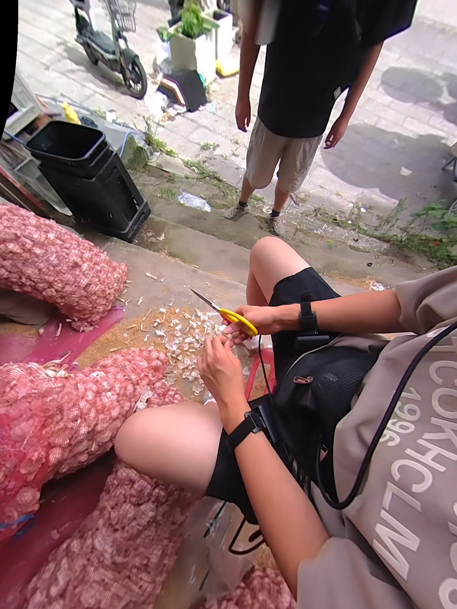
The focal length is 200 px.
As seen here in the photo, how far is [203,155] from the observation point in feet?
7.631

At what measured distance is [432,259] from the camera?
1.766m

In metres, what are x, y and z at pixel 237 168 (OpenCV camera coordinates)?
(0.099, -1.535, 2.234)

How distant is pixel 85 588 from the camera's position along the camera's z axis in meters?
0.542

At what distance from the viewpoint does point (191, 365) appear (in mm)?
1012

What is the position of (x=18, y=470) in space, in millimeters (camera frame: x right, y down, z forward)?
(-482, 382, 456)

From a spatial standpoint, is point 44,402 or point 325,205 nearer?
point 44,402

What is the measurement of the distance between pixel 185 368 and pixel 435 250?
2339 mm

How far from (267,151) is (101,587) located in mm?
1832

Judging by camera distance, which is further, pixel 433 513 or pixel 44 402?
pixel 44 402

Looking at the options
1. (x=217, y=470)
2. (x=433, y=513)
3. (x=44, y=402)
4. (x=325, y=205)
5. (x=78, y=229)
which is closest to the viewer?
(x=433, y=513)

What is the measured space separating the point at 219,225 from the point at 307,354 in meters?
1.376

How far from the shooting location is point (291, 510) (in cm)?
28.7

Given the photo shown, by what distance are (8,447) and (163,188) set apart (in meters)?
1.843

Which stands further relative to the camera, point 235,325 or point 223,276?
point 223,276

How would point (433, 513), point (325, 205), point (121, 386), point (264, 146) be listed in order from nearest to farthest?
1. point (433, 513)
2. point (121, 386)
3. point (264, 146)
4. point (325, 205)

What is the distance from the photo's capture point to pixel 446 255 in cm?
177.5

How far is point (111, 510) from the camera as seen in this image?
0.620 m

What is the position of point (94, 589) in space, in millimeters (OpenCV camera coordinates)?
(-364, 775, 541)

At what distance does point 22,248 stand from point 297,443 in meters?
1.091

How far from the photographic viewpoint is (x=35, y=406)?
515 millimetres

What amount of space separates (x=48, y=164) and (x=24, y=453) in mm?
1265

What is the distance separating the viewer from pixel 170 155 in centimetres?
231.7
